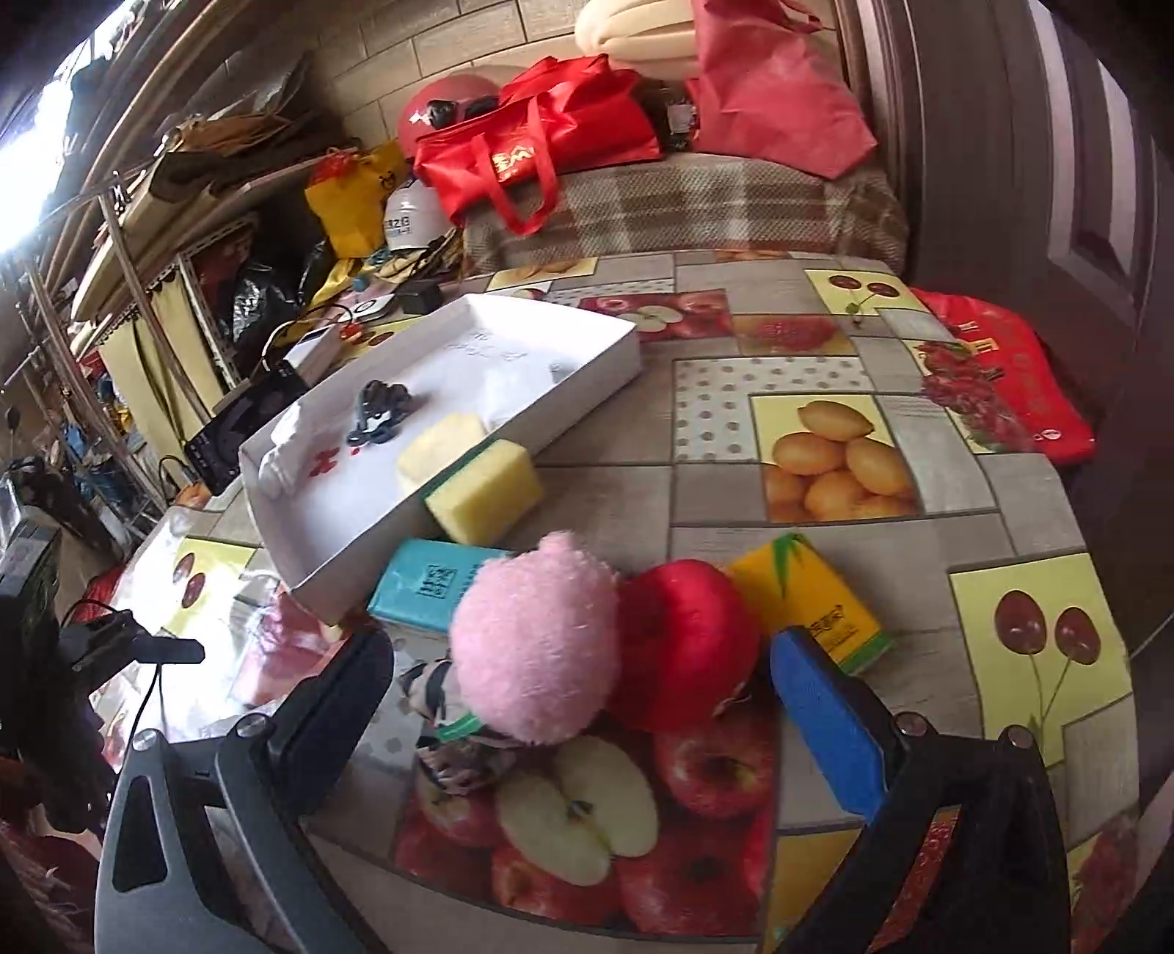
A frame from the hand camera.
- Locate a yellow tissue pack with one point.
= (815,595)
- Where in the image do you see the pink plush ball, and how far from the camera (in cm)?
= (536,632), 13.2 centimetres
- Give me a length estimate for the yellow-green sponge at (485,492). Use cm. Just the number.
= 6.2
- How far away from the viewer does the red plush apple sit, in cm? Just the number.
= 14.4
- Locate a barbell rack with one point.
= Can't see any barbell rack
